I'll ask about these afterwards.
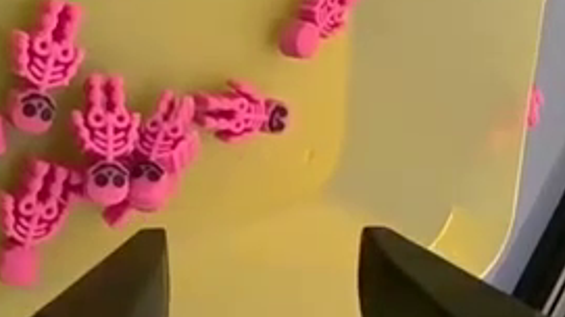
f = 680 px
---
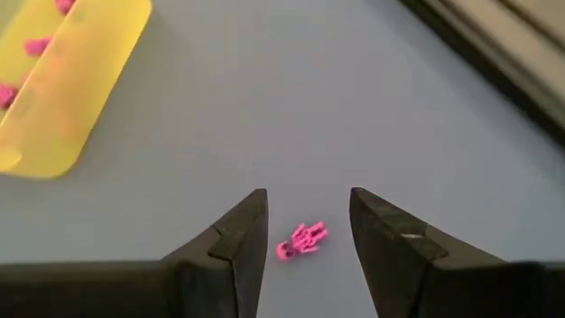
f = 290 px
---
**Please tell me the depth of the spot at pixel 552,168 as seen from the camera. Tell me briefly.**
21.4 cm, roughly.

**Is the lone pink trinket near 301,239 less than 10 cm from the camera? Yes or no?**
No

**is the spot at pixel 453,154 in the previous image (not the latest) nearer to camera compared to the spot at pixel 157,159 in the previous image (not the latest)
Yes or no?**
No

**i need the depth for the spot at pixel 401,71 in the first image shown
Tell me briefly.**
Roughly 24.1 cm.

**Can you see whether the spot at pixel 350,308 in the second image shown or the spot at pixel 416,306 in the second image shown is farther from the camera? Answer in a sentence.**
It's the spot at pixel 350,308 in the second image shown.

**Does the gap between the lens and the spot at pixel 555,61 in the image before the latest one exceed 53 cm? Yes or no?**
No

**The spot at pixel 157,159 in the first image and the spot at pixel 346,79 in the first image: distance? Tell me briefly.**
Just about 9.4 cm.

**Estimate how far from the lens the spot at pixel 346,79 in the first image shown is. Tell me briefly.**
Estimated at 25.3 cm.

